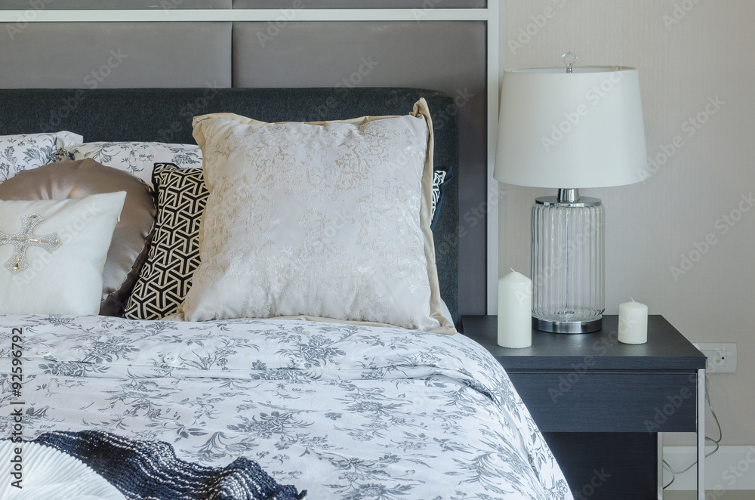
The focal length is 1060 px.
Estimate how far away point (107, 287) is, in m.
2.288
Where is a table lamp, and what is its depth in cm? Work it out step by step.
Pixel: (568, 161)
Endpoints: (565, 331), (572, 54)
Apparent size = √((572 - 565)² + (331 - 54)²) = 277 px
Actual size ≈ 62.8 cm
Distance from the camera = focal length · actual size / apparent size = 1060 · 62.8 / 277 = 240.3 cm
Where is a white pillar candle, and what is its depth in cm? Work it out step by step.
Pixel: (515, 310)
Endpoints: (515, 271), (515, 347)
Apparent size = 347 - 271 = 76 px
Actual size ≈ 17.1 cm
Distance from the camera = focal length · actual size / apparent size = 1060 · 17.1 / 76 = 238.5 cm
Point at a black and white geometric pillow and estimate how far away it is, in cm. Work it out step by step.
Pixel: (170, 243)
Endpoints: (153, 319), (188, 169)
Apparent size = √((188 - 153)² + (319 - 169)²) = 154 px
Actual size ≈ 33.2 cm
Distance from the camera = focal length · actual size / apparent size = 1060 · 33.2 / 154 = 228.5 cm
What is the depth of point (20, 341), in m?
1.908
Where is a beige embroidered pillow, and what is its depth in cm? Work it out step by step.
Pixel: (317, 221)
Endpoints: (204, 214), (428, 228)
Apparent size = √((428 - 204)² + (228 - 214)²) = 224 px
Actual size ≈ 45.4 cm
Distance from the camera = focal length · actual size / apparent size = 1060 · 45.4 / 224 = 214.8 cm
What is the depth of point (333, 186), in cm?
214.9
